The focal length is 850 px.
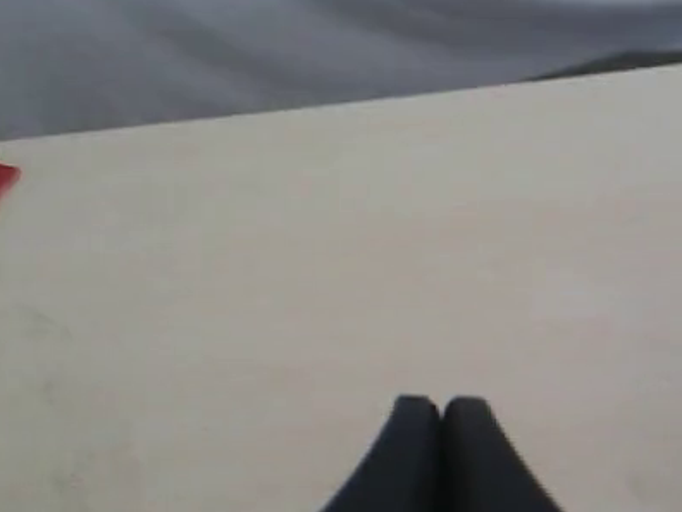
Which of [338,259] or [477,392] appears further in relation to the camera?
[338,259]

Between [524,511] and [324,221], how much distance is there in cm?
51.8

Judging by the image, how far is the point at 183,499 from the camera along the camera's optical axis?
1.484 feet

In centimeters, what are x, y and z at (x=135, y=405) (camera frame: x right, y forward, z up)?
(-11.7, 50.4, -8.6)

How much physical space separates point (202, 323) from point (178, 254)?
2.85 inches

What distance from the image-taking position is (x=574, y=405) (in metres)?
0.452

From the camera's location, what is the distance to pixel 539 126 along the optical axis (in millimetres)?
643

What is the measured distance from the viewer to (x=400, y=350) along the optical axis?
50.1 centimetres

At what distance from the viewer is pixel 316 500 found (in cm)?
43.7

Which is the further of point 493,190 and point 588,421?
point 493,190

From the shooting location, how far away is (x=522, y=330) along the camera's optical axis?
49.7cm

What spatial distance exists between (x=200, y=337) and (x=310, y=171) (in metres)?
0.169

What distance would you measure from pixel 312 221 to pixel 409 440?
0.503 metres

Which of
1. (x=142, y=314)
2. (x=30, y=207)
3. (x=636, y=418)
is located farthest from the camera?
(x=30, y=207)

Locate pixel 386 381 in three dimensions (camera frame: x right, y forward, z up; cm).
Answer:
(2.6, 48.6, -7.2)

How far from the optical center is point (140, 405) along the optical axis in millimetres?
503

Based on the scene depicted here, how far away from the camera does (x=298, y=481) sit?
0.447 m

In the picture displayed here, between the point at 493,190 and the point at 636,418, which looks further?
the point at 493,190

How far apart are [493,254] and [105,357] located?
250 millimetres

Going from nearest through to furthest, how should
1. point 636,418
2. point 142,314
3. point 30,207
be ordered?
point 636,418, point 142,314, point 30,207

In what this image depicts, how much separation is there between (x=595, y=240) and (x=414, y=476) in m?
0.479

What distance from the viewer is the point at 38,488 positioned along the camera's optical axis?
47.2cm

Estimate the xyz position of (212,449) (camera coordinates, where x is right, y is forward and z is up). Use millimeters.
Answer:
(-69, 472, -105)
